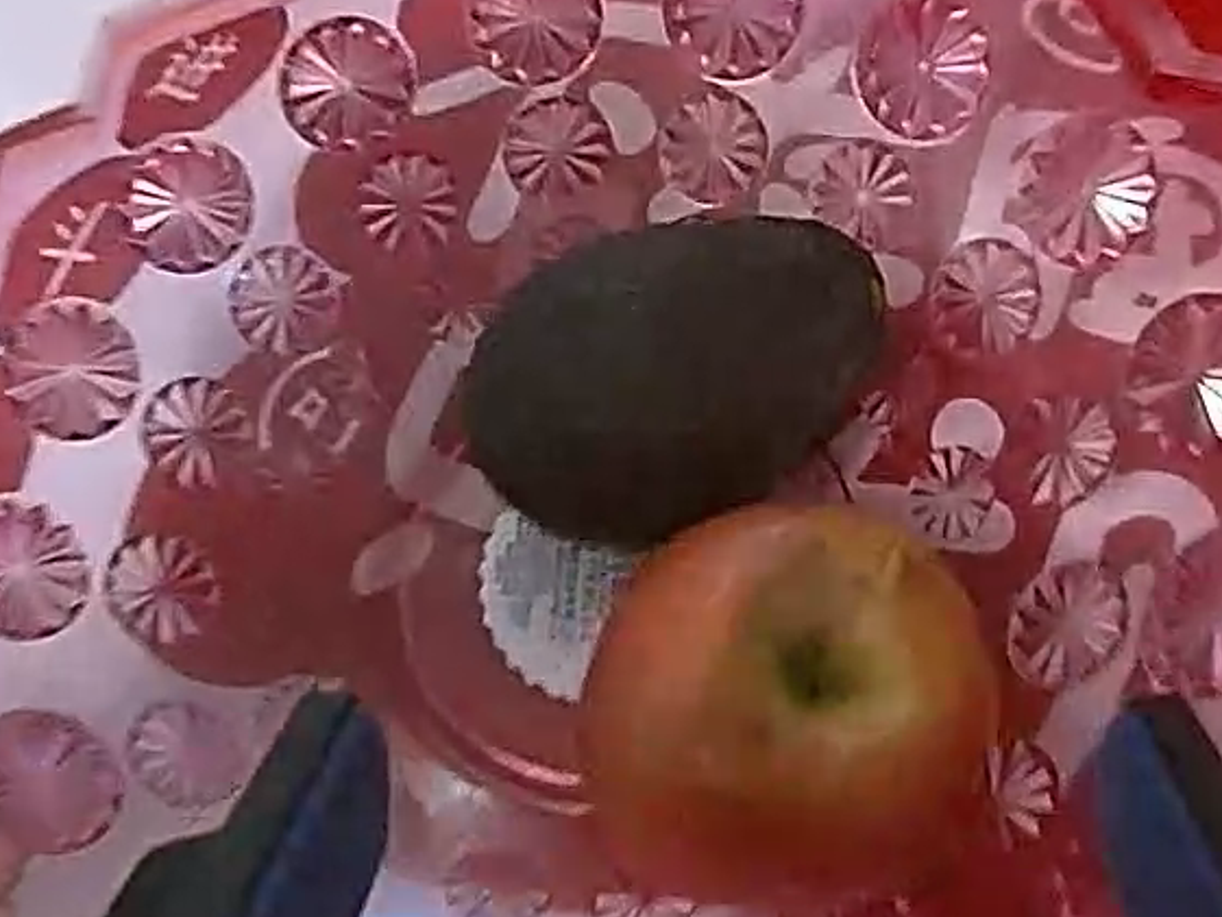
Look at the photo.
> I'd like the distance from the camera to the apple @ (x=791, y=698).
181 millimetres
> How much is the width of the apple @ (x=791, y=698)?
61 millimetres
